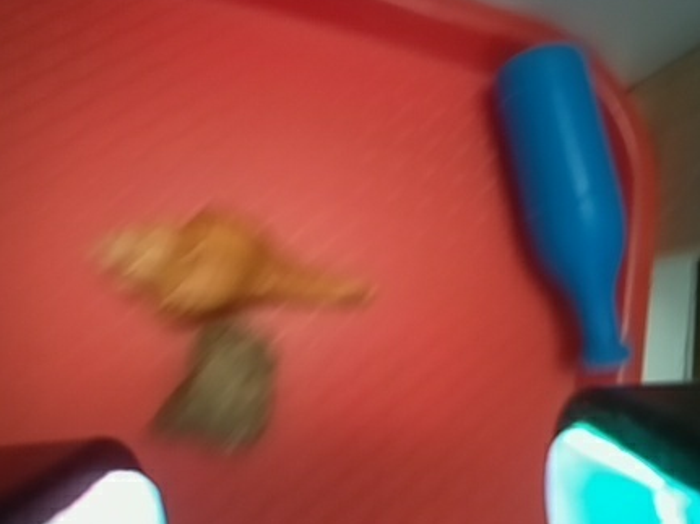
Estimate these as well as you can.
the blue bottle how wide 3.3 centimetres
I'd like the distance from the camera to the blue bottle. 18.0 centimetres
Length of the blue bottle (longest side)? 11.3 centimetres
